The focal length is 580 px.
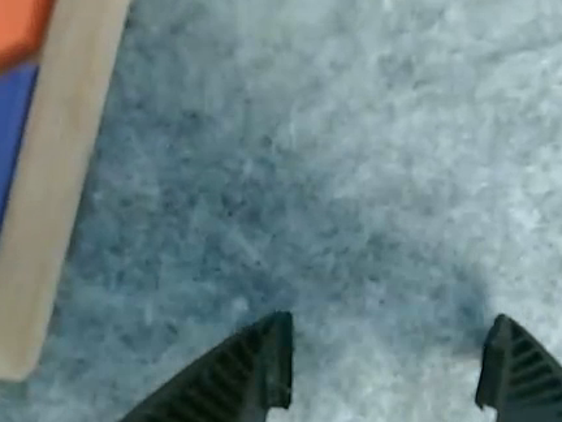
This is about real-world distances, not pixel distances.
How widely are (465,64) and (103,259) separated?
8.4 cm

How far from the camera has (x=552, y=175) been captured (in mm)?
119

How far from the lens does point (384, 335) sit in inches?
4.79

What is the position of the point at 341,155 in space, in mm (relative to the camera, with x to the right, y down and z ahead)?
(12, -11, 120)

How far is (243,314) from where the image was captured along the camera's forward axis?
122 mm

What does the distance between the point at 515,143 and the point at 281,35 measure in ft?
0.174

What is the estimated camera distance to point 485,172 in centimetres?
11.9

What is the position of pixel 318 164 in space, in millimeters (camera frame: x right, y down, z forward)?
(8, -9, 120)

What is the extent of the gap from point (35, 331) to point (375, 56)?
8.5 centimetres

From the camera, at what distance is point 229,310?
4.81 inches

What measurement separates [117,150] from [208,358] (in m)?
0.046

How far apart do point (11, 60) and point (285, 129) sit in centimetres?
5.1

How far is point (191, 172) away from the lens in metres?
0.121

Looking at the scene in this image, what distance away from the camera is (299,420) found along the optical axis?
0.404ft

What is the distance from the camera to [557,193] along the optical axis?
11.9 centimetres

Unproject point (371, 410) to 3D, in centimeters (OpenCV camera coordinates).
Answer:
(1.9, 4.2, 12.3)

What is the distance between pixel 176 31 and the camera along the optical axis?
0.120 metres

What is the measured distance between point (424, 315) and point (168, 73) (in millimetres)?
72
